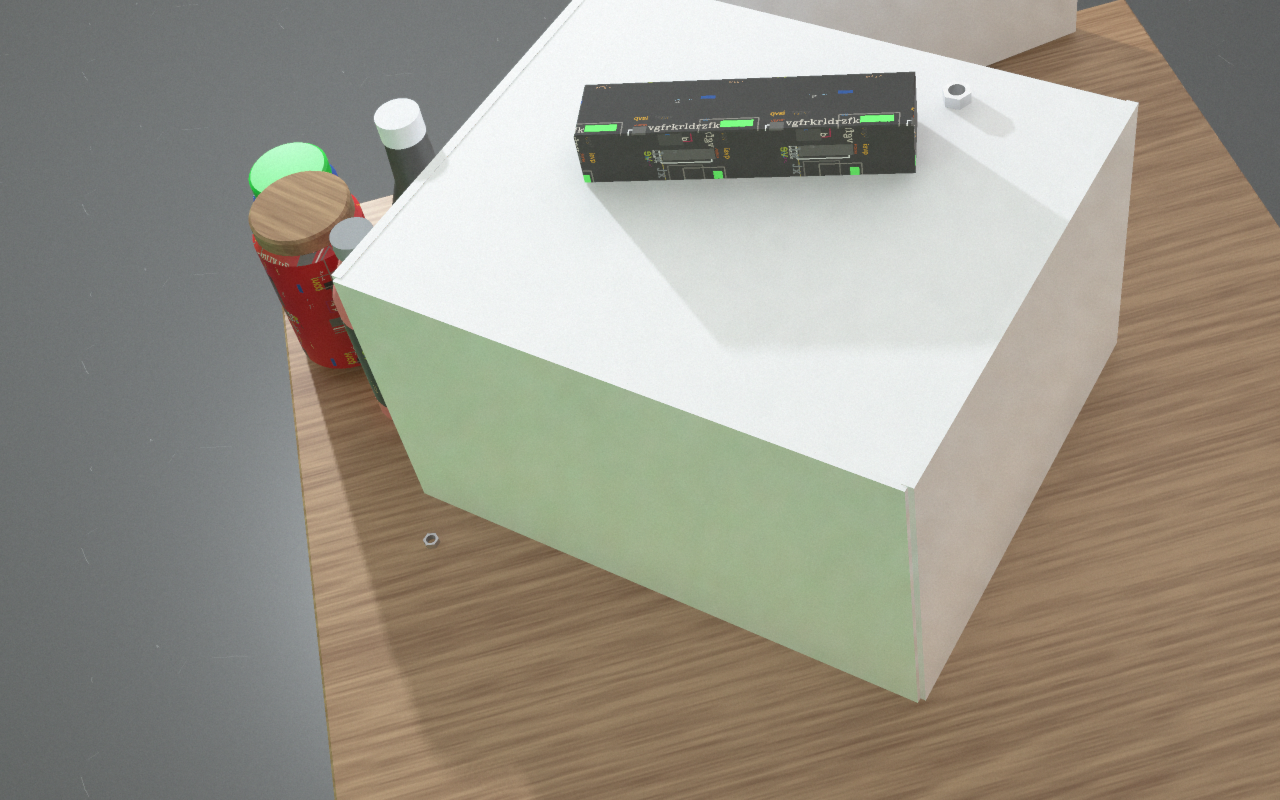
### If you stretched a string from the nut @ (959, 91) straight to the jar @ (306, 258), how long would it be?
approximately 0.461 m

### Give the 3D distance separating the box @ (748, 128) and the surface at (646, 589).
approximately 0.312 m

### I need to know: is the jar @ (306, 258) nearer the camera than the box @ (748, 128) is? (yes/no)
no

